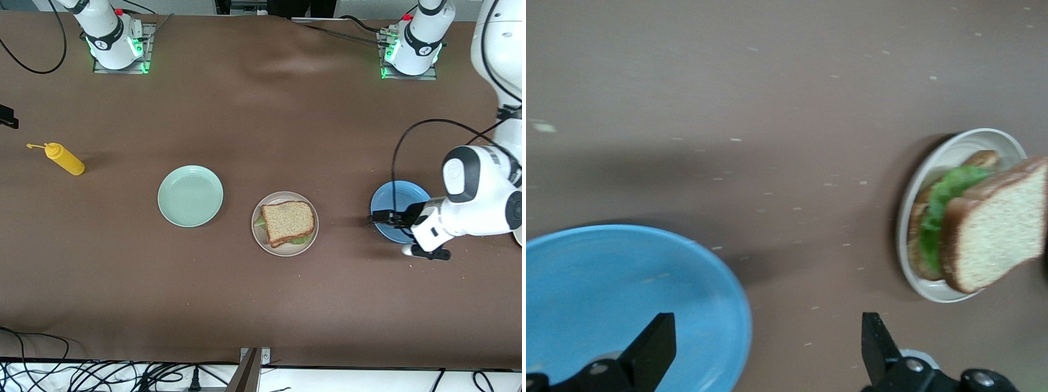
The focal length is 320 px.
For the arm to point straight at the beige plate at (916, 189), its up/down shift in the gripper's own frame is six centimetres up.
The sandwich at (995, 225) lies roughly twenty-three centimetres from the fingertips.
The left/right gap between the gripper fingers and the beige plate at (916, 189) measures fourteen centimetres to the right.
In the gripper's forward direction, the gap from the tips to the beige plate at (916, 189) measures sixteen centimetres.
